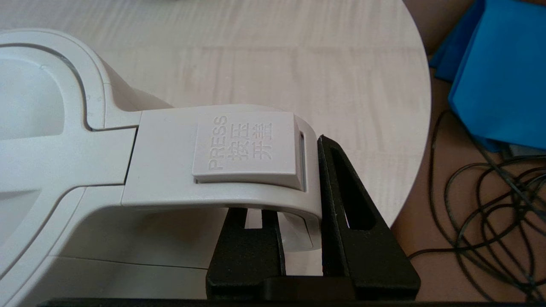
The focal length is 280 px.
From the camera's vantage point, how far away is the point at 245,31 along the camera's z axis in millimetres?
348

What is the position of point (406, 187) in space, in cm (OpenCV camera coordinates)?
(12.3, 3.1, 25.3)

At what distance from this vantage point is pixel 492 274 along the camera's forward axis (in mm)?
476

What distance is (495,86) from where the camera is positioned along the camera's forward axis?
48.1 cm

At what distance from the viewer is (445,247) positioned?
0.499 metres

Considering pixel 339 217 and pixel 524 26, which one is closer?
pixel 339 217

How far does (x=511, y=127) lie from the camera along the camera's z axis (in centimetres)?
50.1

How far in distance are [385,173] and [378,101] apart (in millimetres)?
79

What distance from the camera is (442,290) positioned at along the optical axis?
473mm

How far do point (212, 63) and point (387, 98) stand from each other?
8.21 inches

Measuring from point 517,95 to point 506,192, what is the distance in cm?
18.0

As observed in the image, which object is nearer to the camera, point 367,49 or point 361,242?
point 361,242

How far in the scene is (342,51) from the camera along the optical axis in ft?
1.044

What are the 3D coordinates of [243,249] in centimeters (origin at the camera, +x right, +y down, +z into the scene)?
(-0.8, 2.6, 7.6)

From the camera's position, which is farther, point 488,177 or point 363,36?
point 488,177

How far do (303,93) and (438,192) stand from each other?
39.6 cm

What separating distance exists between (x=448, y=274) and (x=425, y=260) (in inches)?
1.76

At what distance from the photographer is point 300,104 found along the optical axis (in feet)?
0.986

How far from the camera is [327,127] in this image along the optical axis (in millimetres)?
286

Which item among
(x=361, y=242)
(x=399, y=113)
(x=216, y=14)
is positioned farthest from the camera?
(x=216, y=14)

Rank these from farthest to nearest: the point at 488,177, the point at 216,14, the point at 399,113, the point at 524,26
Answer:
the point at 488,177, the point at 524,26, the point at 216,14, the point at 399,113

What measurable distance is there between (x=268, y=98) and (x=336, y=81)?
0.255 feet

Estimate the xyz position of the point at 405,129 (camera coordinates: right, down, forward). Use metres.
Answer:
(0.132, -0.026, 0.274)
